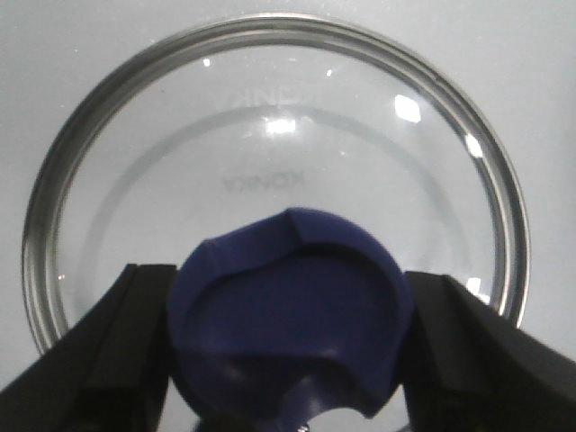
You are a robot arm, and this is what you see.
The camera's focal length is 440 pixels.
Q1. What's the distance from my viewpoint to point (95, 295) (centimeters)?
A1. 18.8 cm

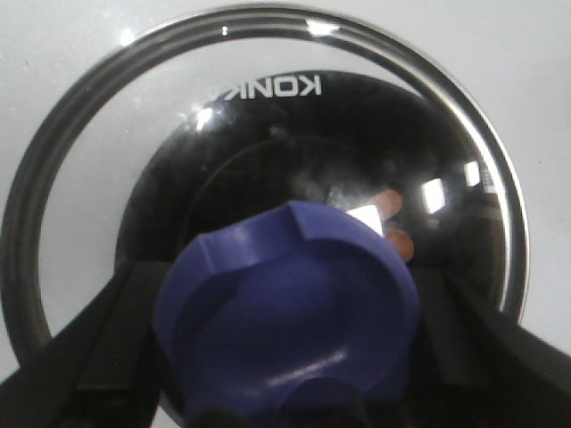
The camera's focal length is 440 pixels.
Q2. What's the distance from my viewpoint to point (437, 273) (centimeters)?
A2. 10.8 cm

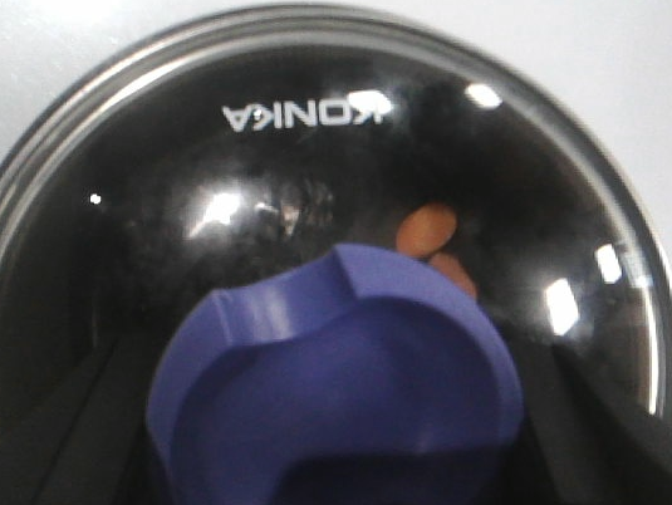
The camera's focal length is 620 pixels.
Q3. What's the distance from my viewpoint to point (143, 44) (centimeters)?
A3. 15.5 cm

